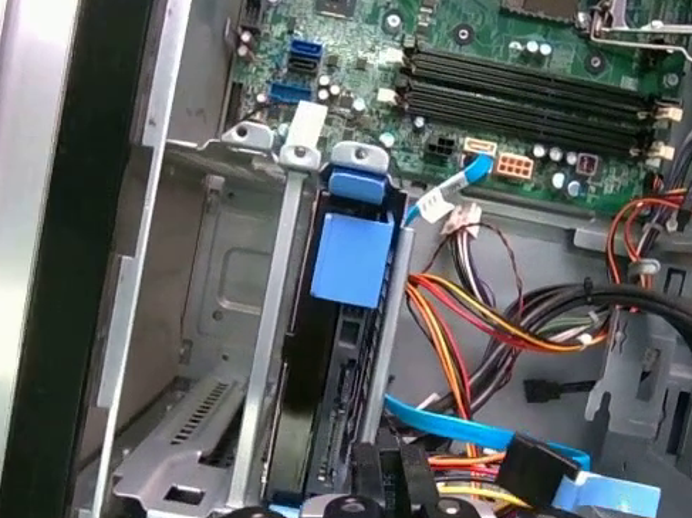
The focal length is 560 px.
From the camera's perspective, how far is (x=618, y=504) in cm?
13.7

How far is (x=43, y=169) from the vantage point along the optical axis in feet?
1.08

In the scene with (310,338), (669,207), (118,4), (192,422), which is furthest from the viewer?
(669,207)

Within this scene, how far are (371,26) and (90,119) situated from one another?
7.64 inches

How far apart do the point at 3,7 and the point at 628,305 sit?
37.6cm

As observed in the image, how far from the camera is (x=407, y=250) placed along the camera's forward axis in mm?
182

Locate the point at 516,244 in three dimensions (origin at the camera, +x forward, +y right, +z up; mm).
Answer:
(321, 98, 8)

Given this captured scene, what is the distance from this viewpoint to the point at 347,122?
30.6 cm

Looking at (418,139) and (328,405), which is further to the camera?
(418,139)

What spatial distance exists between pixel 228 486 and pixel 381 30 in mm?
238

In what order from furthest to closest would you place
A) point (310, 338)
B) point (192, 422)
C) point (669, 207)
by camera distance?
1. point (669, 207)
2. point (192, 422)
3. point (310, 338)

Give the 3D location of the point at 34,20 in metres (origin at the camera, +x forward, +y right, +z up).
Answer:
(0.323, -0.180, 0.138)

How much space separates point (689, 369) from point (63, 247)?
1.073 ft

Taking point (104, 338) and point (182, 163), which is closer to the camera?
point (104, 338)

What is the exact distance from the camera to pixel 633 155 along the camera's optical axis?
0.30 m

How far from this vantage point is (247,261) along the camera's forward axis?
32.6 cm

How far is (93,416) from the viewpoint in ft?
0.53

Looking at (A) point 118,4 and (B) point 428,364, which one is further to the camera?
(B) point 428,364

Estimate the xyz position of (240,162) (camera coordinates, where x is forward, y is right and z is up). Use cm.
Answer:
(20.8, -3.9, 3.6)

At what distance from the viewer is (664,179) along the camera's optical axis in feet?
0.99

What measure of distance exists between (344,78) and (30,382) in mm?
217

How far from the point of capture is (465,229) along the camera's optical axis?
11.92 inches

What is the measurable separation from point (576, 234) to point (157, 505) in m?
0.25
